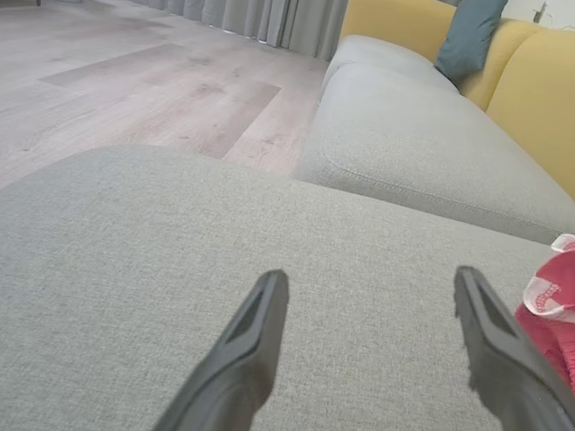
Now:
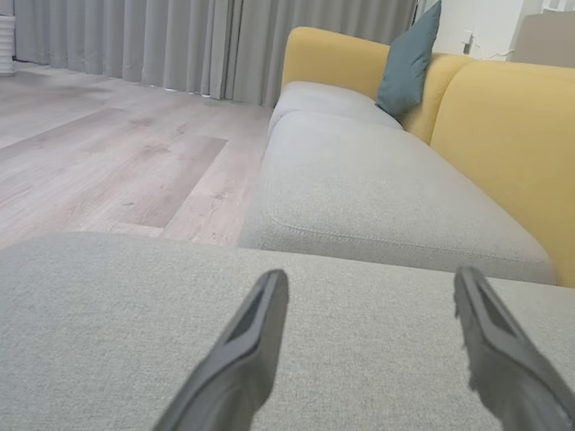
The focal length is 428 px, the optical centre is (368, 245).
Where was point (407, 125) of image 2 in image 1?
[464, 89]
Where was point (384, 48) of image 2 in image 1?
[450, 9]
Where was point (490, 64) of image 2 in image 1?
[562, 35]
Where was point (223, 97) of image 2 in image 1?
[280, 45]
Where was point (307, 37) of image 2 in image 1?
out of view
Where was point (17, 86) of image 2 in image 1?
[84, 13]
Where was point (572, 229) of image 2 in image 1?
out of view
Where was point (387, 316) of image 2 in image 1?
[441, 257]
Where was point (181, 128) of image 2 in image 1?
[236, 71]
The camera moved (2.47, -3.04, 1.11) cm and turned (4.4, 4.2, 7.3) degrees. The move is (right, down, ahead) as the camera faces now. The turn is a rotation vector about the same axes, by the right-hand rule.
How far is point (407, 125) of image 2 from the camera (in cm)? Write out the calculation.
Match in image 1: (464, 89)
Lens distortion: small
Corrected for the turn = (464, 89) rotated by (-4.4, -4.2, -7.3) degrees = (412, 118)
Disparity in y = 118 − 125 = -7 px, too small to triangulate
Estimated depth ≈ 197.3 cm
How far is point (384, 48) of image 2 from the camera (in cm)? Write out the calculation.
Match in image 1: (450, 9)
Lens distortion: small
Corrected for the turn = (450, 9) rotated by (-4.4, -4.2, -7.3) degrees = (388, 46)
Disparity in x = 388 − 384 = 4 px, too small to triangulate
Estimated depth ≈ 275.8 cm
